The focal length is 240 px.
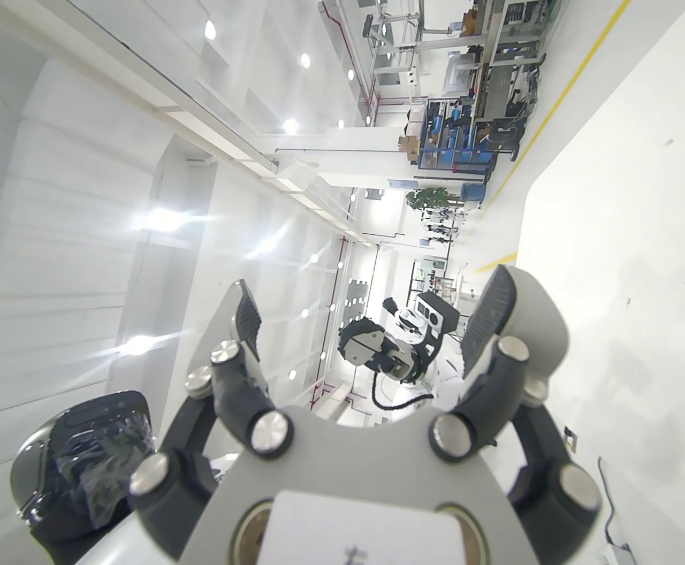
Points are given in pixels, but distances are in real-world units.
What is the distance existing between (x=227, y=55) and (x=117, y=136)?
2.580m

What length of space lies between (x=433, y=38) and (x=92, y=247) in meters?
6.423

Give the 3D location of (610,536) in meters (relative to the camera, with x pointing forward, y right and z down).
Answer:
(0.272, 0.289, 0.318)

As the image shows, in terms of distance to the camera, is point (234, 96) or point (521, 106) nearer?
point (521, 106)

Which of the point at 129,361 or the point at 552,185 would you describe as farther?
the point at 129,361

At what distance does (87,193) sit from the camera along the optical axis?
3809 mm

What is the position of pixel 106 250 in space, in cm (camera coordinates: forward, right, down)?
(394.5, -424.3, -23.4)

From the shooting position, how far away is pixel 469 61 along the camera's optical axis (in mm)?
3555

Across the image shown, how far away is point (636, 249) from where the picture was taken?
317mm

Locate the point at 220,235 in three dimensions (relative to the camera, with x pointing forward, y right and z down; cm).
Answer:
(521.3, -312.3, -63.9)

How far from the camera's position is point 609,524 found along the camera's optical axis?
0.278 meters

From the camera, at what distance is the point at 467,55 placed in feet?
11.668

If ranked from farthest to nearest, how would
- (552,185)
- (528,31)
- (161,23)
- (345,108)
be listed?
(345,108) > (161,23) > (528,31) > (552,185)

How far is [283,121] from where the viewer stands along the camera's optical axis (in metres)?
5.884

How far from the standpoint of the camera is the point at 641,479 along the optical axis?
25.1 centimetres

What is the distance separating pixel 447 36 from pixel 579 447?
5387 millimetres

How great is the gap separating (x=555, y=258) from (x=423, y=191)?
18.758ft

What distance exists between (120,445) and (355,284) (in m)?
7.884

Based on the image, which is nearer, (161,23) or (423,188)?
(161,23)

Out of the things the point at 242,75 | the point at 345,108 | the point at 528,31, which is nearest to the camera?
the point at 528,31

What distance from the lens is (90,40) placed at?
9.739ft

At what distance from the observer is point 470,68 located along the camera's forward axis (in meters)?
3.488

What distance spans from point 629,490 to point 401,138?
19.114 feet
